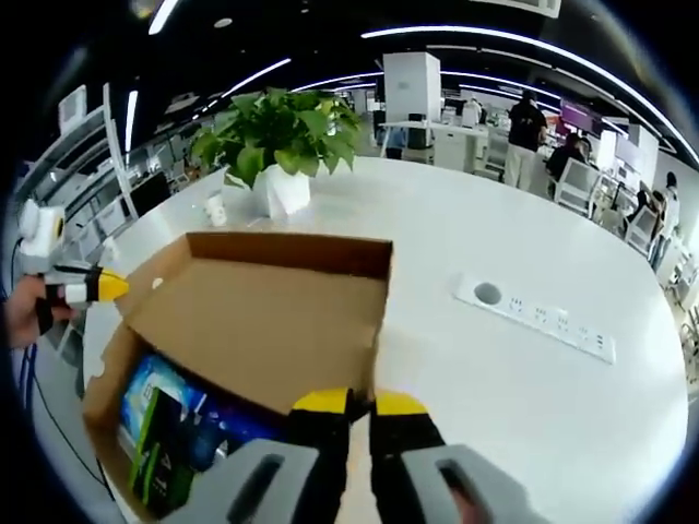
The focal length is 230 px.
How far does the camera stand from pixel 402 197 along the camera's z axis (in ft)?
1.734

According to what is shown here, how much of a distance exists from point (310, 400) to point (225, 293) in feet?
0.555

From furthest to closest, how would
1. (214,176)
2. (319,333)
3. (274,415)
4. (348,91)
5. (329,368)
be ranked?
(348,91), (214,176), (319,333), (329,368), (274,415)

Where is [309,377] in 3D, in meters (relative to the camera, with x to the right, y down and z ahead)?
(-0.033, 0.063, 0.139)

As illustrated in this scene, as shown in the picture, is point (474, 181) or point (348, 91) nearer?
point (474, 181)

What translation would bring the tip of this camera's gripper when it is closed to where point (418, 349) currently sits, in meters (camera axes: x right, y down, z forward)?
(0.052, 0.019, 0.106)

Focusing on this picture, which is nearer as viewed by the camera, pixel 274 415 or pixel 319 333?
pixel 274 415

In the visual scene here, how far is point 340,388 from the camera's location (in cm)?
13.2

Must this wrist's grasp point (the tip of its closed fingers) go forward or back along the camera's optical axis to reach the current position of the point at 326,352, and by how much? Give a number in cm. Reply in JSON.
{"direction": "forward", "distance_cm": 2.7}

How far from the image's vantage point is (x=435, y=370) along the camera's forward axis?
21.3cm

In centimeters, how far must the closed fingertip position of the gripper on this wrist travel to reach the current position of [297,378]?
5.4

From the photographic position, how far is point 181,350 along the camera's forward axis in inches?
5.99

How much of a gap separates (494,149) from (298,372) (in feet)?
9.648

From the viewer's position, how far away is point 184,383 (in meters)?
0.140

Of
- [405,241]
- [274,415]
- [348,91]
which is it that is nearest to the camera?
[274,415]

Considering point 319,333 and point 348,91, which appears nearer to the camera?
point 319,333

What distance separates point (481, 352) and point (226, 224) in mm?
598

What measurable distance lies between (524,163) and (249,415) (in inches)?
107.47

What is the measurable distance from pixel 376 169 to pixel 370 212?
1.145ft

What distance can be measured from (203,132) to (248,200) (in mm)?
301

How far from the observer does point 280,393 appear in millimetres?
130

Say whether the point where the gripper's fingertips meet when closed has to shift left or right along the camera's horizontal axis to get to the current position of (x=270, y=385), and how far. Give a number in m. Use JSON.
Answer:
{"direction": "left", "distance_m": 0.071}

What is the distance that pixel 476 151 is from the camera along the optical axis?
2.419 meters

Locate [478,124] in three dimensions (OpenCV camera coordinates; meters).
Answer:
(2.719, -3.562, 3.836)

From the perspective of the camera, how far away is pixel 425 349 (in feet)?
0.763

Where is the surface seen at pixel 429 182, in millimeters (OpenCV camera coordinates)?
(205, -288, 609)

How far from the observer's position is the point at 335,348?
0.157m
